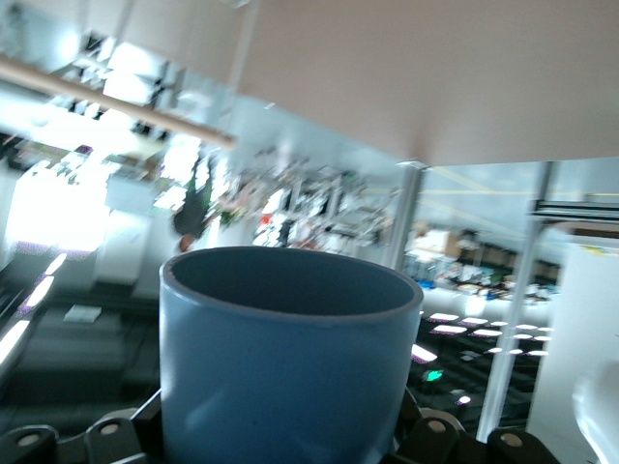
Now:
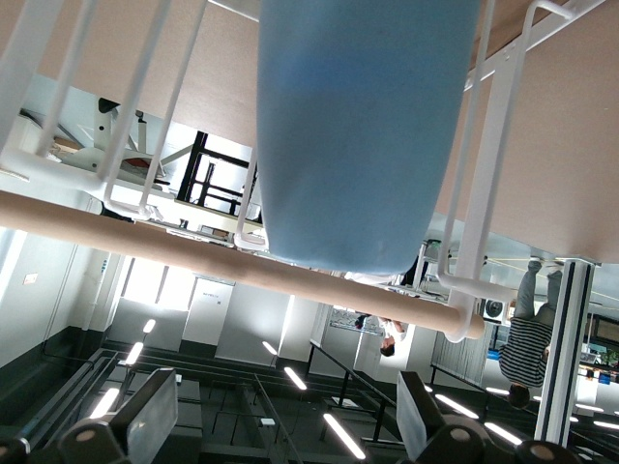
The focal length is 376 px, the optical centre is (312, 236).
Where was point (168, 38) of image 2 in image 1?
out of view
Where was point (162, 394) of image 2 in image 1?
on the gripper
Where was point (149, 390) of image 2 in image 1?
on the gripper
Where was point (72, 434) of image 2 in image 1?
on the gripper
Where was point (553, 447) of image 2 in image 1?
on the gripper
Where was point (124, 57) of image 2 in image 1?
out of view
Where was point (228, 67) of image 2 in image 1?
out of view
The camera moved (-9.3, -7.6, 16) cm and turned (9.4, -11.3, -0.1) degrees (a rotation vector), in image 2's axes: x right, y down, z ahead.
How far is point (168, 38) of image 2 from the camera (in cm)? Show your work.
Match in image 1: out of view, so can't triangulate
Depth: about 29.4 cm
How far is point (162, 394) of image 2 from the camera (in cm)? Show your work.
Match in image 1: it moves with the camera, so can't triangulate
Depth: about 13.7 cm
